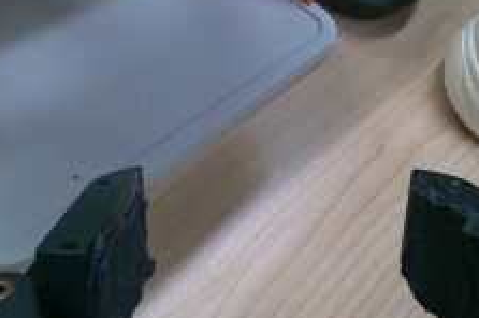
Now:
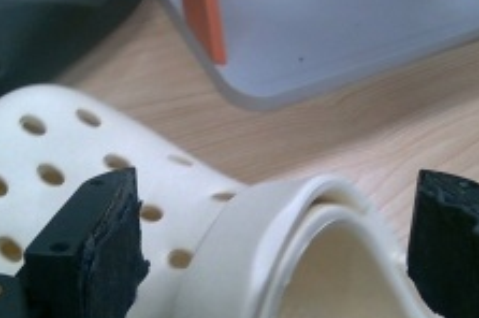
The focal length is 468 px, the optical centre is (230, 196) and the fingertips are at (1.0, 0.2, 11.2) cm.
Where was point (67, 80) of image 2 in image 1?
out of view
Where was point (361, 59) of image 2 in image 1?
[161, 150]
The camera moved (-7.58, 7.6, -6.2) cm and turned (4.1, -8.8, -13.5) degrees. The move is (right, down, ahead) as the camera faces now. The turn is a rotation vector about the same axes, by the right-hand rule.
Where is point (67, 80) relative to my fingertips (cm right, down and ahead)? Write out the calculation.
Match in image 1: out of view, so can't triangulate
Depth by eye ~ 24.9 cm
Right of the camera = (x - centre x) * depth / focal length = (67 - 230) * 24.9 / 468 = -8.7 cm
Down from the camera = (y - centre y) * depth / focal length = (80 - 196) * 24.9 / 468 = -6.2 cm
Offset = (right, down, depth) - fingertips = (-8.7, -6.2, 24.9) - (1.0, 0.2, 11.2) = (-9.7, -6.4, 13.7) cm
Between the fingers? no
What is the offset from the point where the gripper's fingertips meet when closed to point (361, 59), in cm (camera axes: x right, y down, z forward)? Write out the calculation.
Match in image 1: (161, 150)
Lens distortion: small
With the camera's turn undone = (161, 150) rotated by (-4.1, 8.8, 13.5) degrees = (241, 177)
Shift in x = 241 - 361 = -120 px
Pixels from centre = 241 - 230 = 11 px
Depth = (focal length * move right - pixels from centre * move ahead) / shift = (468 * (-7.58) - 11 * (-6.2)) / (-120) = (-3547.44 - (-68.2)) / (-120) = -3479.24 / (-120) = 29.0 cm
Right of the camera = (x - centre x) * depth / focal length = (361 - 230) * 29.0 / 468 = 8.1 cm
Down from the camera = (y - centre y) * depth / focal length = (59 - 196) * 29.0 / 468 = -8.5 cm
Offset = (right, down, depth) - fingertips = (8.1, -8.5, 29.0) - (1.0, 0.2, 11.2) = (7.1, -8.7, 17.8) cm
Between the fingers? no
